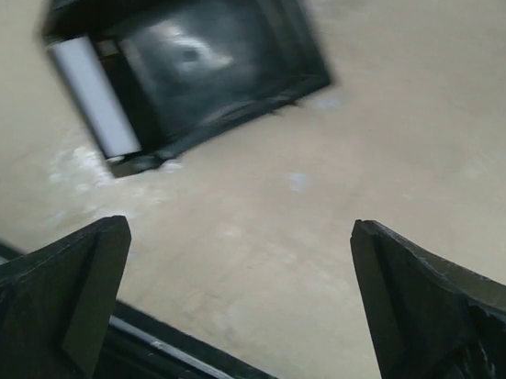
gripper aperture needed for the white card, in mm? Return JSON.
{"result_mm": 27}
Measure the white card for me, longest side. (in mm) Return JSON.
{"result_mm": 85}
the white card or the black open-topped box nearer to camera
Return JSON.
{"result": "white card"}
